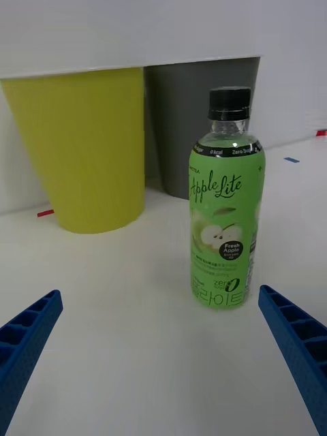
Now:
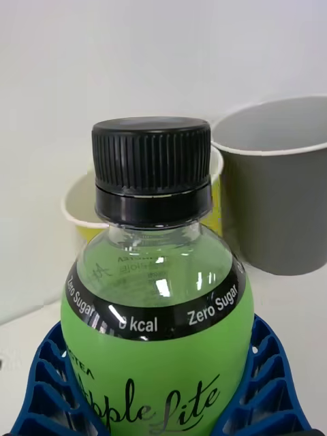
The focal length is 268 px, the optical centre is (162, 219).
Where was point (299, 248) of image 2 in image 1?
hidden
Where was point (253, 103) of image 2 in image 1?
[180, 60]
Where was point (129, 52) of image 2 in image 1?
out of view
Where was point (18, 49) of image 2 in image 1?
out of view
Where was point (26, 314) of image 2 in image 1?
out of view
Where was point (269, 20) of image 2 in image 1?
out of view
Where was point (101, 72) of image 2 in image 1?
out of view
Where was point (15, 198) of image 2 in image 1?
out of view
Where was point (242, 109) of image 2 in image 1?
[170, 61]
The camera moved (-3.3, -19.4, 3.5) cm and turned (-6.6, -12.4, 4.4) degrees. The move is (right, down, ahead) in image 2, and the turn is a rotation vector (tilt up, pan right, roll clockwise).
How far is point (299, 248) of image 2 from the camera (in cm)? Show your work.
Match in image 1: hidden, so can't triangulate
Depth by eye: about 38.9 cm
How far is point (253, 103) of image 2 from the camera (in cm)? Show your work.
Match in image 1: (180, 60)
Lens distortion: small
Without the rotation = (180, 60) rotated by (6.6, 12.4, -4.4) degrees = (229, 5)
Parallax in y = 5 - 103 = -98 px
Pixels from centre = 5 - 219 = -214 px
Depth = (focal length * move down - pixels from centre * move ahead) / parallax = (268 * (-19.4) - (-214) * 3.5) / (-98) = (-5199.2 - (-749)) / (-98) = -4450.2 / (-98) = 45.4 cm
